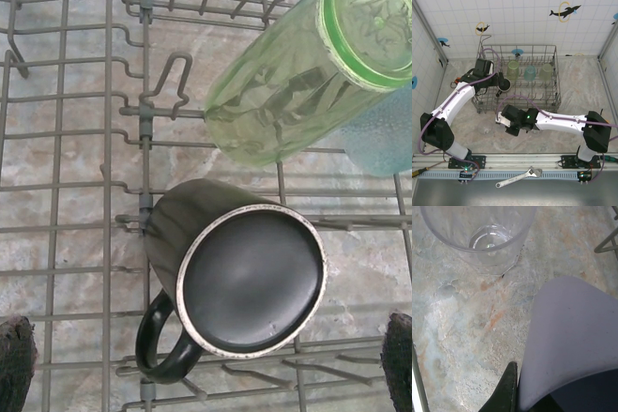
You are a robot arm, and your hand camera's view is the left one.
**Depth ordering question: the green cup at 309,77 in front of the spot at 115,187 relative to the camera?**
yes

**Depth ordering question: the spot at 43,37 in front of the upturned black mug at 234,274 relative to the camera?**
no

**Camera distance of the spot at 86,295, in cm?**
The camera sees the spot at 86,295 at a depth of 27.8 cm.

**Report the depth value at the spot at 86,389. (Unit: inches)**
From the lens, the spot at 86,389 is about 10.3 in away.

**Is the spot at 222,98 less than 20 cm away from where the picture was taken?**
no

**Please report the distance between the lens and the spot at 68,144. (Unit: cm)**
The spot at 68,144 has a depth from the camera of 30.7 cm.

